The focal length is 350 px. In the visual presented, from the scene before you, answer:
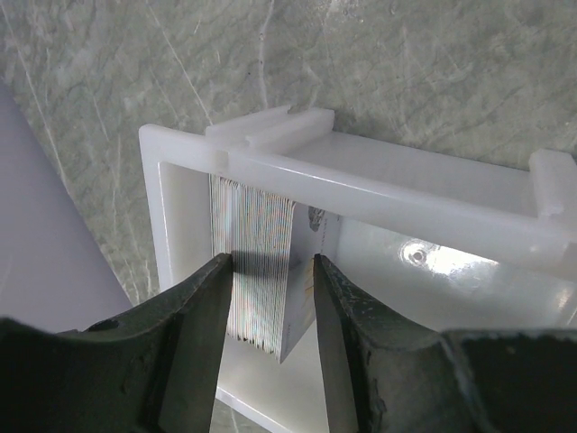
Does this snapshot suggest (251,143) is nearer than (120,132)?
Yes

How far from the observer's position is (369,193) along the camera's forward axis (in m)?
0.084

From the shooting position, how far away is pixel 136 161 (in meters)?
0.248

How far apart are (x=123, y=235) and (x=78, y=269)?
0.073 metres

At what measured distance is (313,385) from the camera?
0.519 feet

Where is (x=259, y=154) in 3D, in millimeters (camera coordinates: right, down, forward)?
(-8, -18, 98)

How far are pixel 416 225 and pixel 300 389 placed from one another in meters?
0.108

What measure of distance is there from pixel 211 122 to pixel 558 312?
19.2 cm

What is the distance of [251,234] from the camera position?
138 millimetres

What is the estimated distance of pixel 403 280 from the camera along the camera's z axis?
0.584ft

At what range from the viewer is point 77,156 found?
0.283 metres

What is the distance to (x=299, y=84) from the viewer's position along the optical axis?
16.6 centimetres

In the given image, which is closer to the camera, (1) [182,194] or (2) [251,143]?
(2) [251,143]

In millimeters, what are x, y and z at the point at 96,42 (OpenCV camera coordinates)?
(-121, -111, 221)

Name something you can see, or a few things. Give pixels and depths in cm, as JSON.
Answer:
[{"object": "credit cards", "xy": [257, 225], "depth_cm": 13.4}, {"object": "white tray", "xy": [379, 194], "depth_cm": 8.3}]

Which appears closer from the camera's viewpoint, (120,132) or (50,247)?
(120,132)

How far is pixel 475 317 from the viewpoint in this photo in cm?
16.7

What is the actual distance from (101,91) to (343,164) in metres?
0.197
